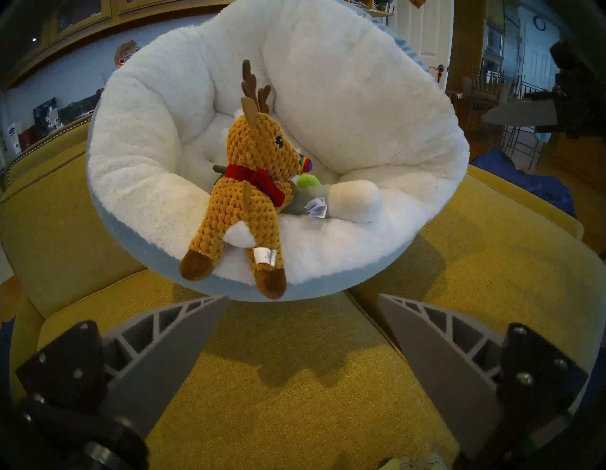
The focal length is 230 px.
Along the optical axis, the spot at pixel [473, 130] is offset behind the green-and-white leek at [344, 200] by 253.5 cm.
Of the spot at pixel [314, 285] and the spot at pixel [200, 20], the one nearer the lens is the spot at pixel [314, 285].
In this photo, of the spot at pixel [185, 277] and the spot at pixel [408, 368], the more distant one is the spot at pixel [408, 368].
The camera sees the spot at pixel [182, 449] at a depth of 18.8 cm.
The spot at pixel [306, 273] is at a depth of 22.4 cm.
